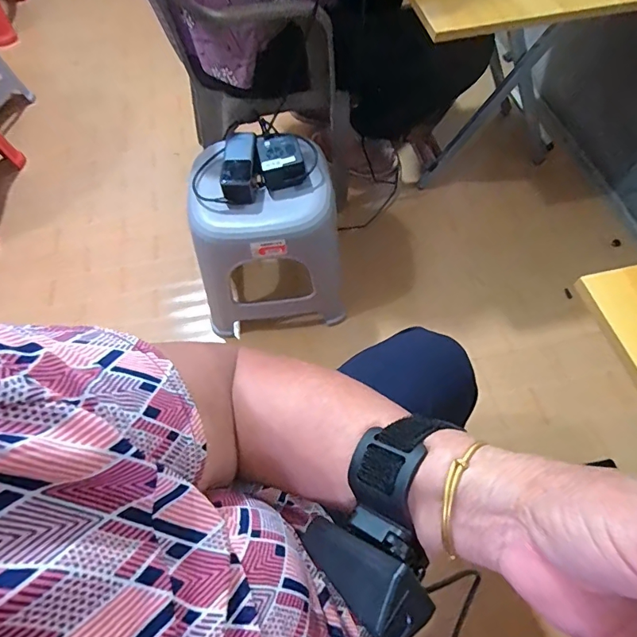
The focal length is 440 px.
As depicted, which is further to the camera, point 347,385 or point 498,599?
point 498,599

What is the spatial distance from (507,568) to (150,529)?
14.2cm

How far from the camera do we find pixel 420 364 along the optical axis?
0.472m

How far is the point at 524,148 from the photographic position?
1.180 meters

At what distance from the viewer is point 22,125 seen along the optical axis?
4.439 feet

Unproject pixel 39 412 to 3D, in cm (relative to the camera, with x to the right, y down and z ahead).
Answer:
(-9.1, 3.1, 14.4)

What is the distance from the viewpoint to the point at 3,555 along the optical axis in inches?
5.00

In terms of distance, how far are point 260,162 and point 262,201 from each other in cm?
6.3

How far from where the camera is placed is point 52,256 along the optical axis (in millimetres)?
1087

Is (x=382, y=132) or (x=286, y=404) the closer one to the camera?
(x=286, y=404)

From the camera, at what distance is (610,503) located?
149 mm

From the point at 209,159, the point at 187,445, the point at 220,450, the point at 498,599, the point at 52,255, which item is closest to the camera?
the point at 187,445

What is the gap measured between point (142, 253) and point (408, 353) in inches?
31.59

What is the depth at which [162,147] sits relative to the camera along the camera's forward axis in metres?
1.292

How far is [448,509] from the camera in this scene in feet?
0.640

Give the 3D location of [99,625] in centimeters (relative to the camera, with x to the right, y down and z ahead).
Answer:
(-6.8, 9.5, 13.8)

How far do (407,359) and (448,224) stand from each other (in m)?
0.685

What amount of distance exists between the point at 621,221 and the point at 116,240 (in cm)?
119.1

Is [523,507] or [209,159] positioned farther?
[209,159]

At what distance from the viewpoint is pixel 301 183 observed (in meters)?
0.757

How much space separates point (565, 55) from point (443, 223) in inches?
19.29

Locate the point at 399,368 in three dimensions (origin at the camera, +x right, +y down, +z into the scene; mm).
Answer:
(87, 54, 473)

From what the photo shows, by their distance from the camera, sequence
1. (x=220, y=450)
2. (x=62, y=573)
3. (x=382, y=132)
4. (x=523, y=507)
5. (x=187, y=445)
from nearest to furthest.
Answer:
(x=62, y=573)
(x=523, y=507)
(x=187, y=445)
(x=220, y=450)
(x=382, y=132)
